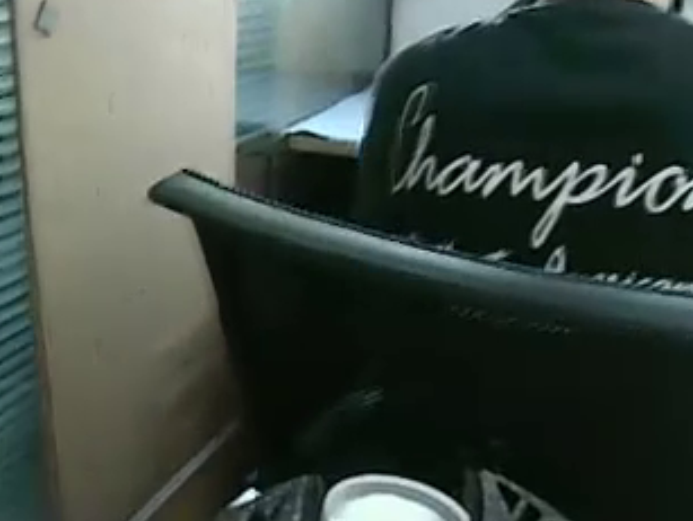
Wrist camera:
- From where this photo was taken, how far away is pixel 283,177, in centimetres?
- approximately 180.6 cm
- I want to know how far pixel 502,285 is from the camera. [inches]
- approximately 20.8 in
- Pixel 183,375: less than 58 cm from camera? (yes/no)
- no
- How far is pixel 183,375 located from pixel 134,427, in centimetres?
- approximately 12.2 cm
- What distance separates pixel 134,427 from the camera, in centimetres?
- approximately 132.5 cm
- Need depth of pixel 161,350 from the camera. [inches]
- approximately 53.5 in
